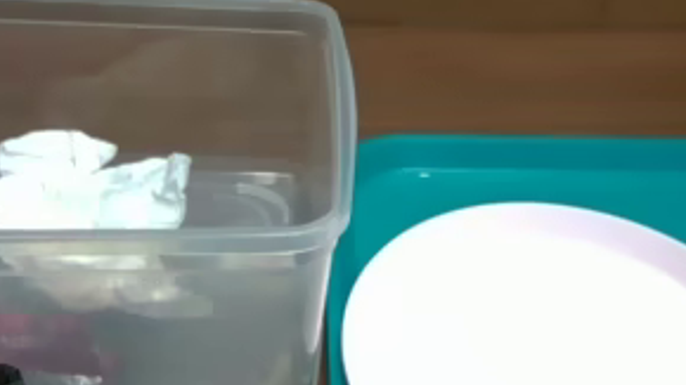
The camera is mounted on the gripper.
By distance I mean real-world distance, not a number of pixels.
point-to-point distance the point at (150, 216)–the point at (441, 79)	11.6 inches
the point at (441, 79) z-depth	21.4 inches
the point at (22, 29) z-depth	14.5 inches
